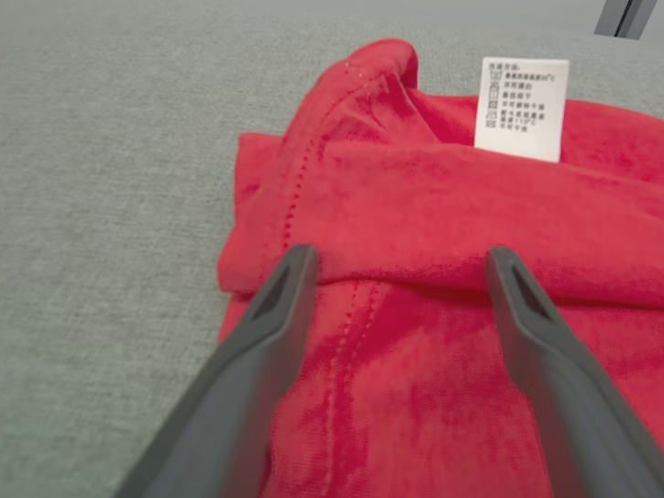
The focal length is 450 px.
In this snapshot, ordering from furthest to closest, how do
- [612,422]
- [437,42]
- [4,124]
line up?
[437,42]
[4,124]
[612,422]

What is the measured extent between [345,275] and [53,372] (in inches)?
2.94

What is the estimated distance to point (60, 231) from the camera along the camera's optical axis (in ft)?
0.508

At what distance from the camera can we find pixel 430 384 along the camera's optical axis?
4.22 inches

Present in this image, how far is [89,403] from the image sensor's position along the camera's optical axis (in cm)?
11.7

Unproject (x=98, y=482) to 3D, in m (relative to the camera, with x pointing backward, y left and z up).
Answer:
(-0.105, 0.048, -0.049)

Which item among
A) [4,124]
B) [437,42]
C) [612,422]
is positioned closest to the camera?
[612,422]

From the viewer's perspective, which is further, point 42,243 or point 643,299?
point 42,243

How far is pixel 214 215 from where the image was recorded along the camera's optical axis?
6.12 inches

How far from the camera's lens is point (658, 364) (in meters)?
0.105

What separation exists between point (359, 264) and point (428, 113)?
0.248 feet

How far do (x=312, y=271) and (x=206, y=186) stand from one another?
81 mm

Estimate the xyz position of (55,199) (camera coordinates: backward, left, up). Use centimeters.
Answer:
(-16.5, 9.0, 1.7)

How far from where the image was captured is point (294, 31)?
266mm

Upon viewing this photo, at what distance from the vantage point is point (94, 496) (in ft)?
0.340

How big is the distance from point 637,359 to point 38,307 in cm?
15.9

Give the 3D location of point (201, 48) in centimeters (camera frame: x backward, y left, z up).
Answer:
(-24.8, 6.8, 10.7)

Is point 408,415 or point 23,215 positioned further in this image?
point 23,215

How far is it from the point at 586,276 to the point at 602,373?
50 millimetres

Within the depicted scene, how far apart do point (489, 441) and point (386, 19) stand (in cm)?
26.6

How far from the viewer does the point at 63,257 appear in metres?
0.147

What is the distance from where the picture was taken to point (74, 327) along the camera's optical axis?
131 millimetres

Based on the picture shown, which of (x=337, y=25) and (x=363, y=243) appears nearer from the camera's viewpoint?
(x=363, y=243)
